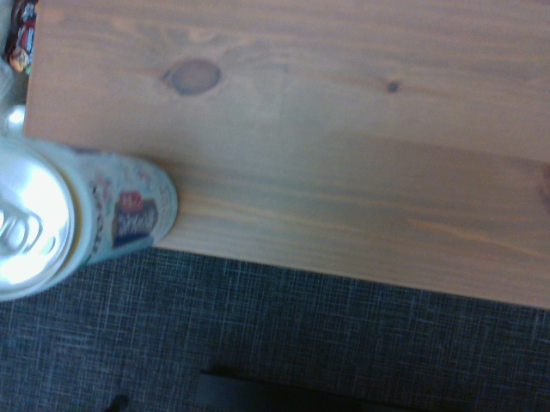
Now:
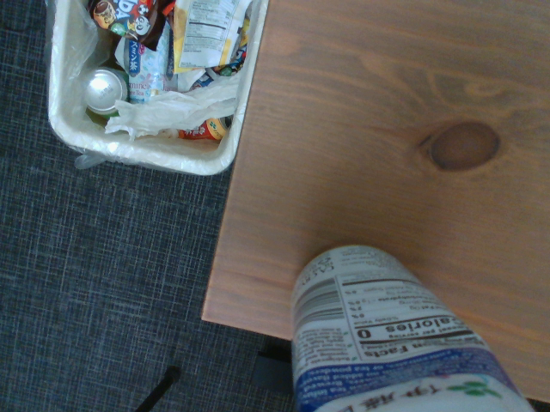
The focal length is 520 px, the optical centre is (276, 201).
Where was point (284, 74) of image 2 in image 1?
[56, 34]
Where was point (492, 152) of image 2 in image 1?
[216, 80]
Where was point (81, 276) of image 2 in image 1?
[28, 312]
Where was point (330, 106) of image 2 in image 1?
[93, 55]
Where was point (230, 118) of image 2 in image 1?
hidden
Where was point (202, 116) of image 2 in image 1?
hidden
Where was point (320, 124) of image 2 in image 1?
[87, 69]
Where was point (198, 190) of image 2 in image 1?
hidden
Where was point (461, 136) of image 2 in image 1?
[191, 70]
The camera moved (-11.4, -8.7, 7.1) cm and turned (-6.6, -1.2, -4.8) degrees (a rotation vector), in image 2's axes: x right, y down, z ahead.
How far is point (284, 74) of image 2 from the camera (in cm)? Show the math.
In image 1: (56, 34)
Lens distortion: small
With the camera's turn undone = (56, 34) rotated by (6.6, 1.2, 4.8) degrees = (76, -52)
Parallax in x = 76 - 284 = -208 px
Pixels from centre = 76 - 276 = -200 px
Depth = (focal length × move right - pixels from centre × move ahead) / parallax = (520 × (-11.4) - (-200) × 7.1) / (-208) = (-5928 - (-1420)) / (-208) = -4508 / (-208) = 21.7 cm
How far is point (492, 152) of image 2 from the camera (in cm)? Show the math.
In image 1: (216, 80)
Lens distortion: small
With the camera's turn undone = (216, 80) rotated by (6.6, 1.2, 4.8) degrees = (238, 11)
Parallax in x = 238 - 492 = -254 px
Pixels from centre = 238 - 276 = -38 px
Depth = (focal length × move right - pixels from centre × move ahead) / parallax = (520 × (-11.4) - (-38) × 7.1) / (-254) = (-5928 - (-269.8)) / (-254) = -5658.2 / (-254) = 22.3 cm
